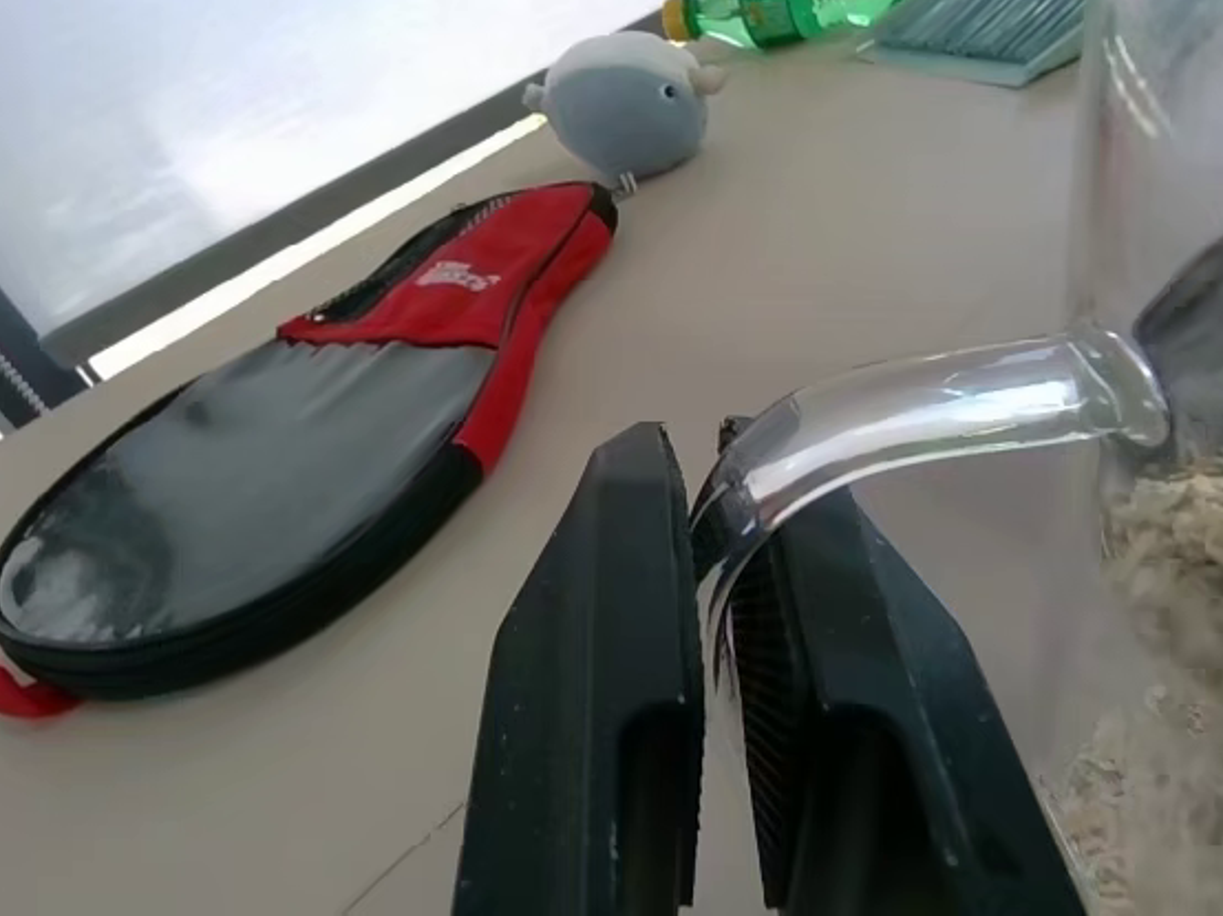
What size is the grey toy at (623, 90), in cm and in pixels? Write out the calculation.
Actual size ≈ 7.8 cm
Opposite edges: (577, 44), (691, 158)
Apparent size = sqrt((691 - 577)^2 + (158 - 44)^2) = 161 px
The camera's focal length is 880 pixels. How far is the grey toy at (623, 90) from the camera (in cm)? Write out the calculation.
Distance from the camera = focal length * actual size / apparent size = 880 * 7.8 / 161 = 42.6 cm
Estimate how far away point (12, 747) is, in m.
0.24
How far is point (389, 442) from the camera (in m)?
0.28
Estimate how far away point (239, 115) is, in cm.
63.7
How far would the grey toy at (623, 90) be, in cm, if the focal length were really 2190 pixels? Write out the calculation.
Distance from the camera = focal length * actual size / apparent size = 2190 * 7.8 / 161 = 106.1 cm
